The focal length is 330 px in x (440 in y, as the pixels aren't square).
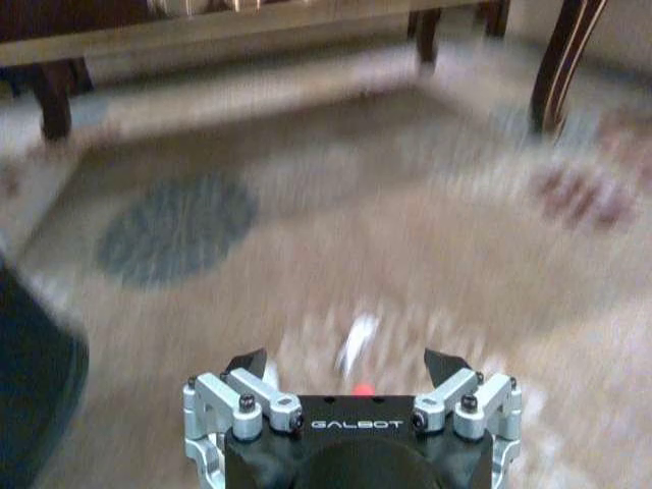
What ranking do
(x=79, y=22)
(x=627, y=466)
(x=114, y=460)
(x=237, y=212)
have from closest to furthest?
(x=627, y=466) → (x=114, y=460) → (x=79, y=22) → (x=237, y=212)

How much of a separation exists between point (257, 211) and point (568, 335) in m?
0.584

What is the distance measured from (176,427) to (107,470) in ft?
0.269

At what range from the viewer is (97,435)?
0.430 meters

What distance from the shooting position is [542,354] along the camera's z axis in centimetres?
45.8

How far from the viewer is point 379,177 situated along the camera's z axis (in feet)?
2.502

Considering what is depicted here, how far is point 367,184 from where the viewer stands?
29.39 inches

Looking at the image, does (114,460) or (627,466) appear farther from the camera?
(114,460)

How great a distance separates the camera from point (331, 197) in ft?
2.387

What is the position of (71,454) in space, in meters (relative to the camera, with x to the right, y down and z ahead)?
(-0.329, 0.196, 0.418)

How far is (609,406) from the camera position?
0.403 meters

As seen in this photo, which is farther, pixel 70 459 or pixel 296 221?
pixel 296 221

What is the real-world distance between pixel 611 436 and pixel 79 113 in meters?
1.610

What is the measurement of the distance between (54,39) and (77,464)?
510mm

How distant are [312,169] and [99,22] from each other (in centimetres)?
45.6

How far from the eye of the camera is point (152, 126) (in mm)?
1089

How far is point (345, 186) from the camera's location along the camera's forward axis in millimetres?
751

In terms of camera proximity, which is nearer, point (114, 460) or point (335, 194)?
point (114, 460)

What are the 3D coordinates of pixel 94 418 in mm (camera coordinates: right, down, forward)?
(-321, 172, 446)

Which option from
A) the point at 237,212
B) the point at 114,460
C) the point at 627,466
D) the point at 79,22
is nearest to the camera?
the point at 627,466

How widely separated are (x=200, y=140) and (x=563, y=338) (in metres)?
0.950

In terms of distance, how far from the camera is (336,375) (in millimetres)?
458

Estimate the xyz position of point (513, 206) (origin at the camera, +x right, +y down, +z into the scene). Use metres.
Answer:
(0.372, -0.066, 0.661)
